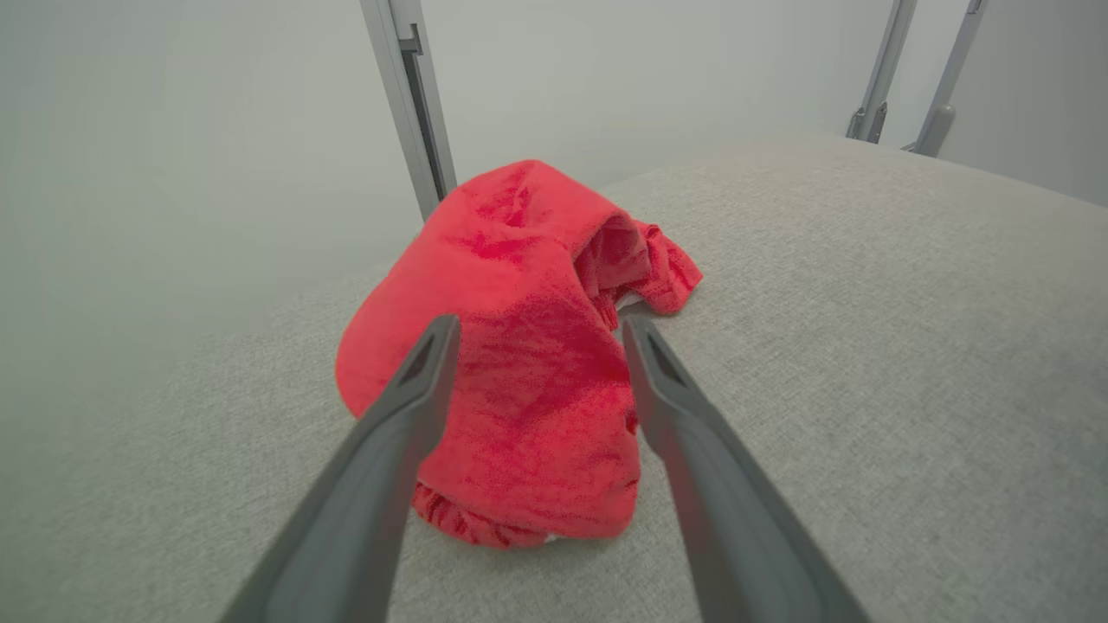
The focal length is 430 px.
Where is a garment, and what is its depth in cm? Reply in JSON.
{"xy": [529, 253], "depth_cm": 12.9}
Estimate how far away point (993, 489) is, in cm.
15.3
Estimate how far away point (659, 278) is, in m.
0.227
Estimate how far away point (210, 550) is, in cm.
15.7
